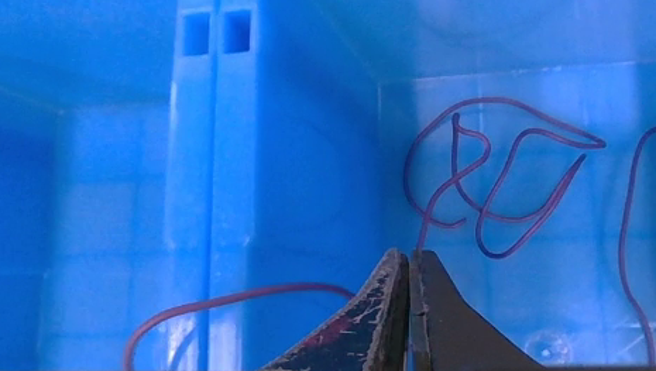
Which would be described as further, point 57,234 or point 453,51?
point 57,234

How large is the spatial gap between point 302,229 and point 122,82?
0.137 meters

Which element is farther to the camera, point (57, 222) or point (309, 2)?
point (57, 222)

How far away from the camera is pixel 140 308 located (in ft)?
0.904

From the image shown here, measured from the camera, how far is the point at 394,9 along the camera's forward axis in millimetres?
187

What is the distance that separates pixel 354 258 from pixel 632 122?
11.7cm

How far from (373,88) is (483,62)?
1.76 inches

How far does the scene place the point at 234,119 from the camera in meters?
0.150

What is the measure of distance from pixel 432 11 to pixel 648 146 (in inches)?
3.92

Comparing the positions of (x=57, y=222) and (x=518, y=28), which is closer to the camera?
(x=518, y=28)

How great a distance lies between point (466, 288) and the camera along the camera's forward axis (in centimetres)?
23.0

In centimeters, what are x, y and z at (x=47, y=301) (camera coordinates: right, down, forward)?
(-12.1, 5.1, 29.1)

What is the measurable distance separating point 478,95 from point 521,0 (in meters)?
0.064

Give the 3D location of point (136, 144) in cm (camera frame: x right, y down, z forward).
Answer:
(-8.4, -1.8, 28.9)

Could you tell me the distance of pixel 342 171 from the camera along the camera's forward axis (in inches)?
8.10

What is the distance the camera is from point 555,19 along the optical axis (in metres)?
0.190

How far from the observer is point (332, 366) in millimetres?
80

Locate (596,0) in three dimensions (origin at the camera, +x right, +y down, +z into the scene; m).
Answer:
(0.082, -0.057, 0.175)

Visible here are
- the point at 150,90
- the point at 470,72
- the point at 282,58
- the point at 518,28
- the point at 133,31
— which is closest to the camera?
the point at 282,58

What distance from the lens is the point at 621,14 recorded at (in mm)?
184

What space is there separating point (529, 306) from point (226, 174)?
0.132 metres

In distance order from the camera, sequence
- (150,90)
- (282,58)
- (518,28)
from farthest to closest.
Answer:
(150,90)
(518,28)
(282,58)

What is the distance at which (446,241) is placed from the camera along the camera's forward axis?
23.5 centimetres
